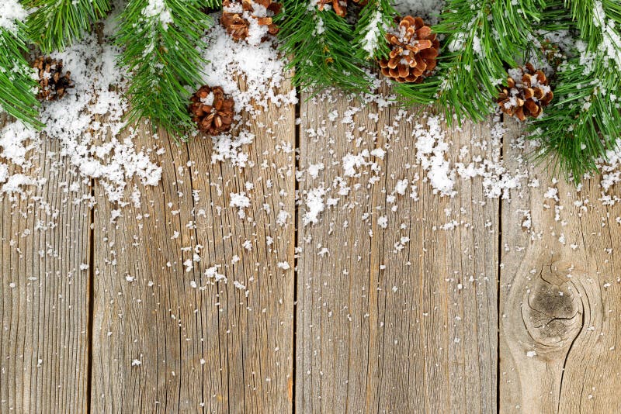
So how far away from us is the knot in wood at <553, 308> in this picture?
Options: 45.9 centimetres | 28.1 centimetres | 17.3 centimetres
45.9 centimetres
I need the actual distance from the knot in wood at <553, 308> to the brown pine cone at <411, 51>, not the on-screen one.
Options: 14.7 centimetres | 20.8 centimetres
20.8 centimetres
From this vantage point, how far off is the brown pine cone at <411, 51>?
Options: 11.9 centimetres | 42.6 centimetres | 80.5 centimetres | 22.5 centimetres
42.6 centimetres
